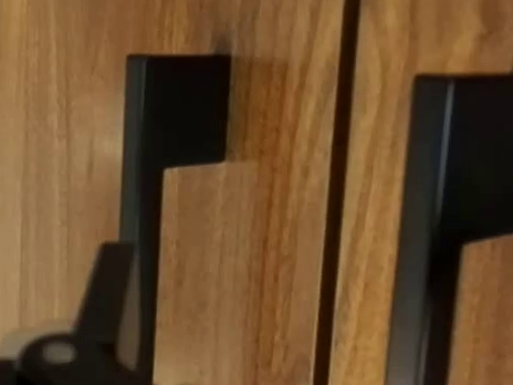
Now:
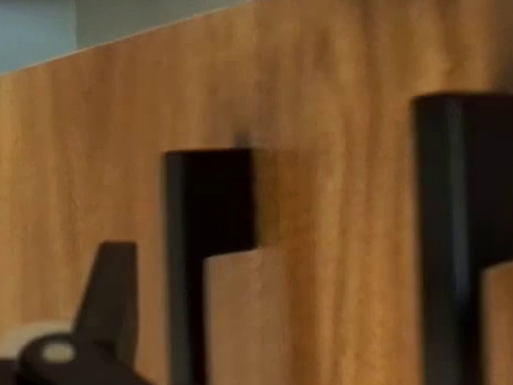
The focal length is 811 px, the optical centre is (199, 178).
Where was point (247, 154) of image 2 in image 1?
[225, 61]
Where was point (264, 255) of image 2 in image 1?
[231, 169]
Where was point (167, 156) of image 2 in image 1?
[133, 59]
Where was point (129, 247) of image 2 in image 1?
on the gripper
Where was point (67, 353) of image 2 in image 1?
on the gripper
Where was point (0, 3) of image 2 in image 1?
out of view
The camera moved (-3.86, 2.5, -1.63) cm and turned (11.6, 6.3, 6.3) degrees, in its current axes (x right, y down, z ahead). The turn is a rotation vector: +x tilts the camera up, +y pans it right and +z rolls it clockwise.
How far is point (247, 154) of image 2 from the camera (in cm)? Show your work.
In image 1: (225, 61)
Lens distortion: small
Corrected for the turn = (225, 61) rotated by (-11.6, -6.3, -6.3) degrees = (132, 229)
Parallax in x = 132 - 247 = -115 px
Pixels from centre = 132 - 199 = -67 px
Depth = (focal length × move right - pixels from centre × move ahead) / parallax = (811 × (-3.86) - (-67) × (-1.63)) / (-115) = (-3130.46 - 109.21) / (-115) = -3239.67 / (-115) = 28.2 cm
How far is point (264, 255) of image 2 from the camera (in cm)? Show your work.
In image 1: (231, 169)
Lens distortion: small
Corrected for the turn = (231, 169) rotated by (-11.6, -6.3, -6.3) degrees = (149, 336)
Parallax in x = 149 - 264 = -115 px
Pixels from centre = 149 - 199 = -50 px
Depth = (focal length × move right - pixels from centre × move ahead) / parallax = (811 × (-3.86) - (-50) × (-1.63)) / (-115) = (-3130.46 - 81.5) / (-115) = -3211.96 / (-115) = 27.9 cm
